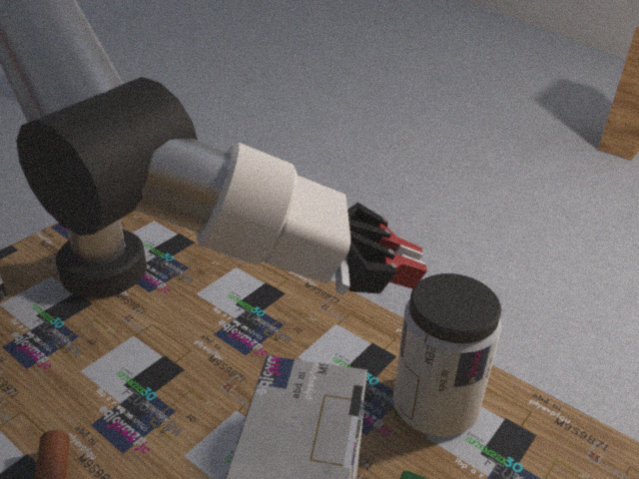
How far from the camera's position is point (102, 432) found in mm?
587

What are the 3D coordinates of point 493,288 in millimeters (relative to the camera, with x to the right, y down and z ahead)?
(500, 142, 1836)

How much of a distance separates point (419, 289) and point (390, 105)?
239.1cm

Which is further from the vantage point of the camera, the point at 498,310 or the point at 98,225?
the point at 498,310

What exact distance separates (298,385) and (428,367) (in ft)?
0.613

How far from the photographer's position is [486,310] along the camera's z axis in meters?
0.532

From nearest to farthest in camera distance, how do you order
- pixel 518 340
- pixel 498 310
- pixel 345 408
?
pixel 345 408 → pixel 498 310 → pixel 518 340

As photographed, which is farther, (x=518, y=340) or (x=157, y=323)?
(x=518, y=340)

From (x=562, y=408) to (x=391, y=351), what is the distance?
17.5 cm

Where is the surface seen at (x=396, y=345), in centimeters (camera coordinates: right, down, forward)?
(8.3, 11.4, 68.4)

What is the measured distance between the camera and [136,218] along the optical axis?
86.8 cm

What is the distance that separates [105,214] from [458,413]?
1.169ft

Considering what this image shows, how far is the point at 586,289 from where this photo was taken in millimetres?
1841

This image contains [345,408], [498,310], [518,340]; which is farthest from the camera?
[518,340]

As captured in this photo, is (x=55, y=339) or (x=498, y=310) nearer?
(x=498, y=310)

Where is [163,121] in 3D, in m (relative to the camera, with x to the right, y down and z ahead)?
(-0.098, -0.074, 0.400)

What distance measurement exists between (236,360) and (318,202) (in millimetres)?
278

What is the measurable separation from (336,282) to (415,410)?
0.211 m

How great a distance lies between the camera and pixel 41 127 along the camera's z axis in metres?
0.366

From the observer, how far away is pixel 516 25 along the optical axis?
3.806 meters

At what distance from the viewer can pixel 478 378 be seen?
1.798ft

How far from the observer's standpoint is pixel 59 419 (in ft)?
1.960

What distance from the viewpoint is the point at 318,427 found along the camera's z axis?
0.362 meters
